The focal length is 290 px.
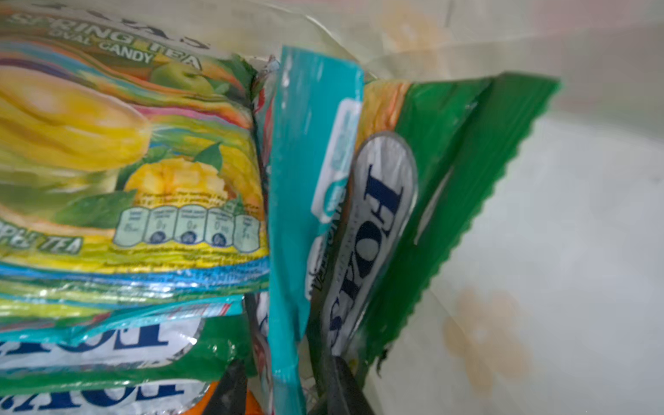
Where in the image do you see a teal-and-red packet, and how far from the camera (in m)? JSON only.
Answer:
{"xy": [306, 145], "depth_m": 0.074}

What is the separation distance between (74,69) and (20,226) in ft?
0.188

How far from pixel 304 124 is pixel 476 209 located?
4.4 centimetres

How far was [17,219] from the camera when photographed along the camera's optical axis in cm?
6.5

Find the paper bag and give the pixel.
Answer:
[579,265]

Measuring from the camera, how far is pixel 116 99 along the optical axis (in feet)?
0.301

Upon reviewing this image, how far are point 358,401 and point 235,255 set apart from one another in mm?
48

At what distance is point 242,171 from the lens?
9.7 centimetres

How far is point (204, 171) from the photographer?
91mm

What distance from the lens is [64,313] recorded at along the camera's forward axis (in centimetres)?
6.4

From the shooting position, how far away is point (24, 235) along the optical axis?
6.4cm

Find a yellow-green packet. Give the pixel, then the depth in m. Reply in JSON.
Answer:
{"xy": [88, 141], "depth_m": 0.082}

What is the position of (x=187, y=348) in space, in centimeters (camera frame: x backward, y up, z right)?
(-10.3, -5.1, -5.6)

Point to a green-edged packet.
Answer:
[463,181]

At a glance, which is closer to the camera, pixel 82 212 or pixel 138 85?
pixel 82 212

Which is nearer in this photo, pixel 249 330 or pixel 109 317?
pixel 109 317

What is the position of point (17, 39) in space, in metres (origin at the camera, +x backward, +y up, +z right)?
(-0.084, 0.055, -0.110)

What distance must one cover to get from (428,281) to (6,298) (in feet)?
0.349

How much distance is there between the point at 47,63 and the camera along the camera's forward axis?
85 millimetres

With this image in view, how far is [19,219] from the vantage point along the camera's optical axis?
65mm
